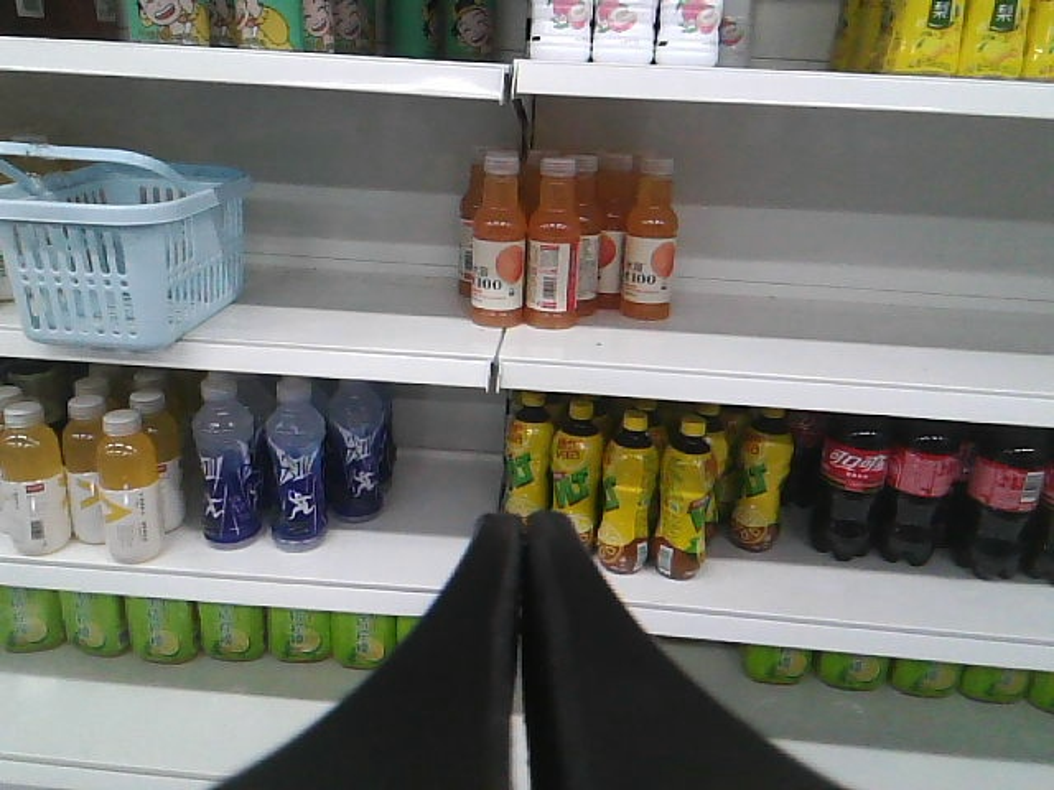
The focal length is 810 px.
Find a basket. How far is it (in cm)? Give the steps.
Position in the image: (122, 247)
Edges: (111, 348), (126, 151)
Size in pixels = sqrt((126 - 111)**2 + (348 - 151)**2) = 198 px
Real size ~ 20.0 cm
Distance from the camera = focal length * real size / size in pixels = 810 * 20.0 / 198 = 81.8 cm
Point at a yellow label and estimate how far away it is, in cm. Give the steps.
Position in the image: (529, 440)
Edges: (506, 467), (549, 469)
Size in pixels = sqrt((549 - 506)**2 + (469 - 467)**2) = 43 px
Real size ~ 5.6 cm
Distance from the camera = focal length * real size / size in pixels = 810 * 5.6 / 43 = 105.5 cm
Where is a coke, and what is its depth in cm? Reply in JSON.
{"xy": [853, 460], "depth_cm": 101.8}
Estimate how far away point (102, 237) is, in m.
0.785
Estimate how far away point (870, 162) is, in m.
1.104
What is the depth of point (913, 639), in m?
0.942
